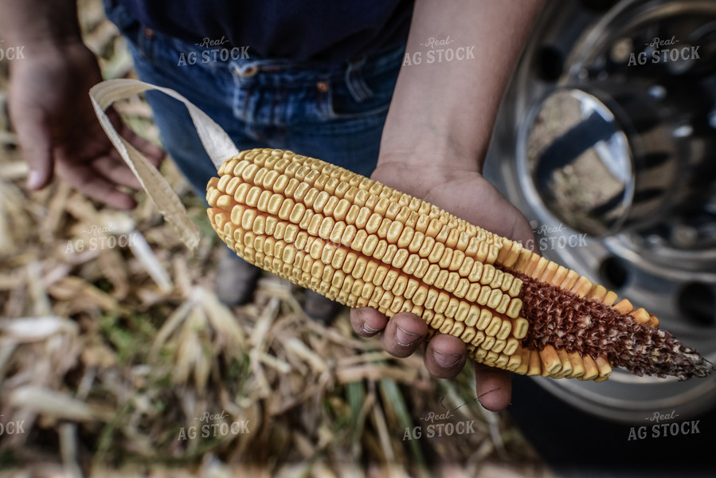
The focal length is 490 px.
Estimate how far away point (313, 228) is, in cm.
45.6
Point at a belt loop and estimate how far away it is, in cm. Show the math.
Location: (357, 80)
Endpoints: (353, 61), (361, 100)
Span in the image = √((361 − 353)² + (100 − 61)²) = 40 px
Physical span ≈ 5.0 cm
Distance from the camera = focal length × physical span ÷ span in the image = 490 × 5.0 ÷ 40 = 61.2 cm
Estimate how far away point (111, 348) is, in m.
0.905
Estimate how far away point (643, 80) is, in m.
0.804
